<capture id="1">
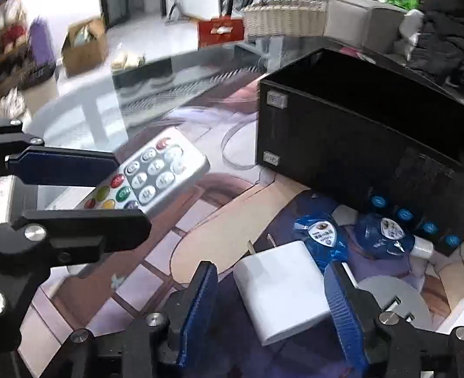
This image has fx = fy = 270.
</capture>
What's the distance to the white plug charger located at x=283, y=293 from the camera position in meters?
Looks like 0.119 meters.
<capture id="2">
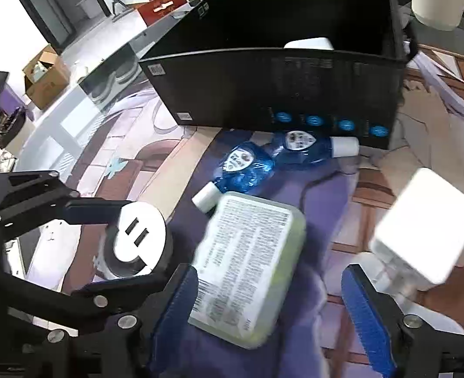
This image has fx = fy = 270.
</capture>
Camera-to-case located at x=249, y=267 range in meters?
Close to 0.130 meters.
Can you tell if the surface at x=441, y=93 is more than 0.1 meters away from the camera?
Yep.
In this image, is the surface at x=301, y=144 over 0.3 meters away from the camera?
Nope.
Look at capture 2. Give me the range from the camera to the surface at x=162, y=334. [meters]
The depth is 0.075 meters.
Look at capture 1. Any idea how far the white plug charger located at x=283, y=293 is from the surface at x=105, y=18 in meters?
Around 3.283 meters, point to point.
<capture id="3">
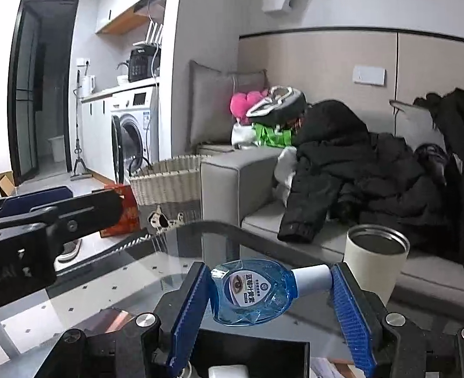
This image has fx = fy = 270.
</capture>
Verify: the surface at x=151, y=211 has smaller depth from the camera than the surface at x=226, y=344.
Nope.
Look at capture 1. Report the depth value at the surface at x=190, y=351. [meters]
Roughly 0.068 meters from the viewpoint.
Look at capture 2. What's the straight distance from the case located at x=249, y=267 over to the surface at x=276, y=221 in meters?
roughly 0.028 meters
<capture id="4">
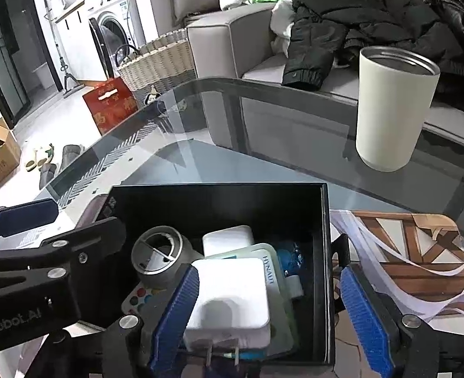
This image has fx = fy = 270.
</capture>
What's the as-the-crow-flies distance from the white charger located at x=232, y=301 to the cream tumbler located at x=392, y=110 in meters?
approx 0.215 meters
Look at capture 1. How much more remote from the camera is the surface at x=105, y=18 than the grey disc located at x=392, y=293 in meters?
The gap is 2.170 meters.
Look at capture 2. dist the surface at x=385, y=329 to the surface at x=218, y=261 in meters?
Looks like 0.091 meters.
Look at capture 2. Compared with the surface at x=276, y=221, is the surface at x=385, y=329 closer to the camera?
Yep.
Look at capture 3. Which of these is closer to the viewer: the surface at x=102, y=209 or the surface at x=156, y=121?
The surface at x=102, y=209, by the look of it.
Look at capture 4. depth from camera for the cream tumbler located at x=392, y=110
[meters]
Roughly 0.209 meters from the viewpoint.
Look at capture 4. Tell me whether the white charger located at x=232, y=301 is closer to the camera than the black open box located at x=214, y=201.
Yep.
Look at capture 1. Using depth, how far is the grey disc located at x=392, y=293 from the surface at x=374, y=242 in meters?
About 0.037 meters apart.
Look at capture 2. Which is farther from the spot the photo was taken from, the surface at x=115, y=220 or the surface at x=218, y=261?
the surface at x=115, y=220
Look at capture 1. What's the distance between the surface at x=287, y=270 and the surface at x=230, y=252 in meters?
Looks like 0.048 meters.
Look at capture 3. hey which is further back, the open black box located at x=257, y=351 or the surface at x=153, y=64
The surface at x=153, y=64, by depth.
